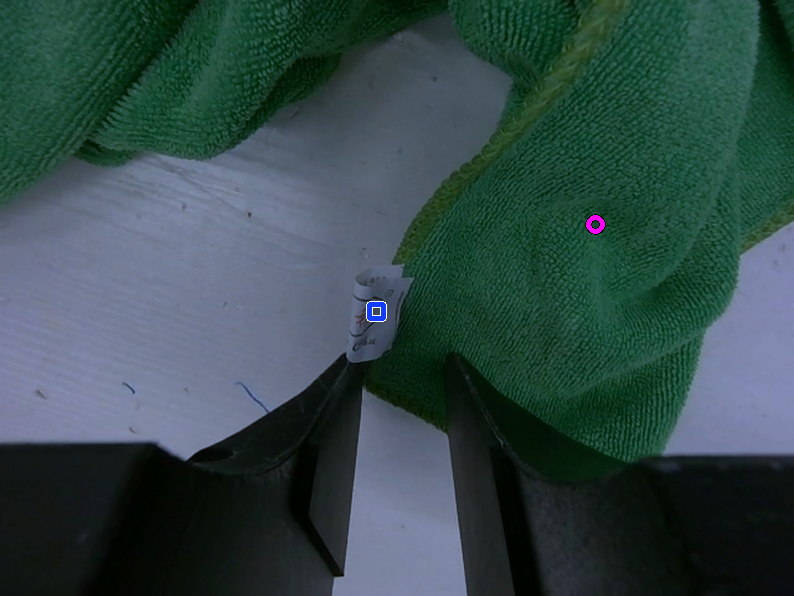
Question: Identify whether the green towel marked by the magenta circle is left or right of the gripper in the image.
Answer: right

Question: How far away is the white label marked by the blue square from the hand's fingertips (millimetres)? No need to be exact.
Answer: 26

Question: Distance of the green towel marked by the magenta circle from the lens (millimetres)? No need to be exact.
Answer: 111

